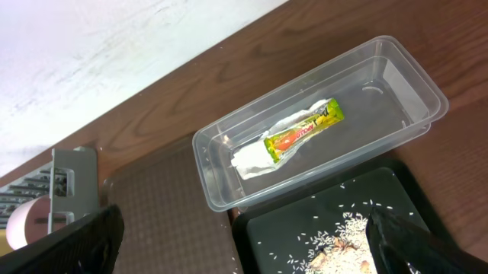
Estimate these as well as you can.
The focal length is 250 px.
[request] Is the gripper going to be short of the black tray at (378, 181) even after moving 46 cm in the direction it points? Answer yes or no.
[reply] no
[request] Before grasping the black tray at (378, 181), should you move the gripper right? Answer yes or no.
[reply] yes
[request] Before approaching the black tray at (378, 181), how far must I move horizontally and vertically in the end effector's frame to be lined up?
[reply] 20.2 cm right, 14.2 cm down
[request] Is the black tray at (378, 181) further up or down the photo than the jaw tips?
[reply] up
